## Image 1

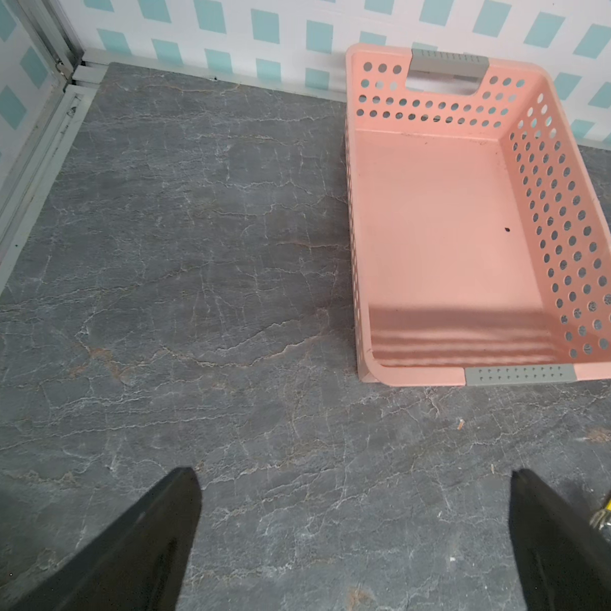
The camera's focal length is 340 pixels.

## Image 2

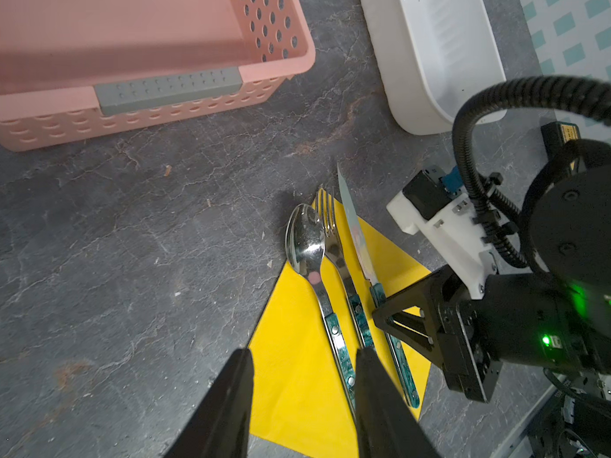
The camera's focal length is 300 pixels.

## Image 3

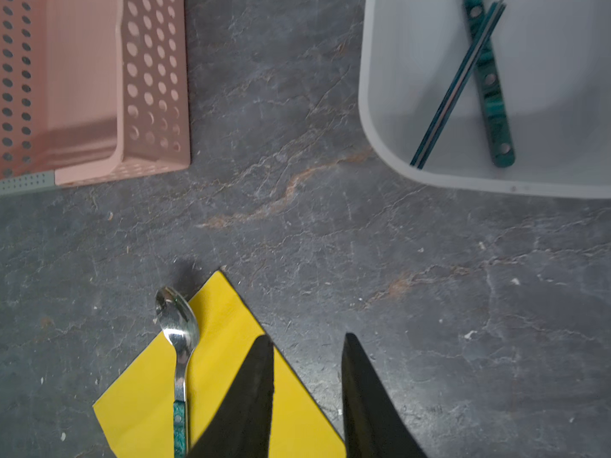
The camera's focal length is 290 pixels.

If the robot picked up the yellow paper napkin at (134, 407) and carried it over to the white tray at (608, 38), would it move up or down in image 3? up
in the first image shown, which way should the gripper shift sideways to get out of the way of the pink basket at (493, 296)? left
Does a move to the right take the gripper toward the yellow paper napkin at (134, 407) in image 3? no
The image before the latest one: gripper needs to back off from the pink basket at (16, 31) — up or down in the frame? down
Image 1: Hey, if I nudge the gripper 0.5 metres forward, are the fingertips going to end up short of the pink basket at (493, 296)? no
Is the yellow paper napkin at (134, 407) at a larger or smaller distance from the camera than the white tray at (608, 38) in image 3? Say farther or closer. farther
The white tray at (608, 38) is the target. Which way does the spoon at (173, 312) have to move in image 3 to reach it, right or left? right
